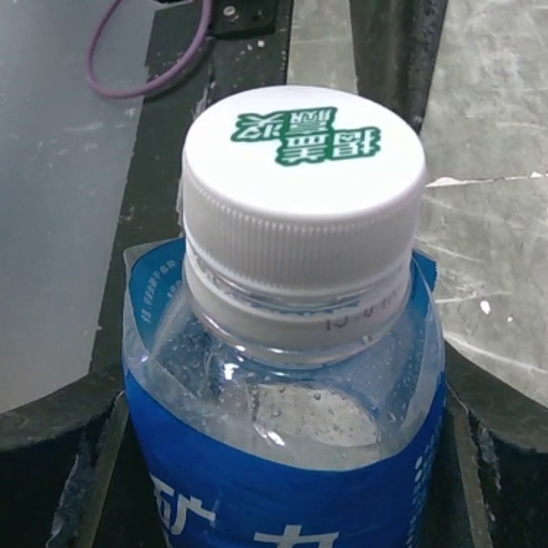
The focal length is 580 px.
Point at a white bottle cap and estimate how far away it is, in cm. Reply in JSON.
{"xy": [304, 179], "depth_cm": 6.3}
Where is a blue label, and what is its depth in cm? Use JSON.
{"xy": [264, 532], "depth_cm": 7.8}
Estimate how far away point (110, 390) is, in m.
0.091
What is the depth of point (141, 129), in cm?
45.3
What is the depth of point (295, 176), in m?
0.063
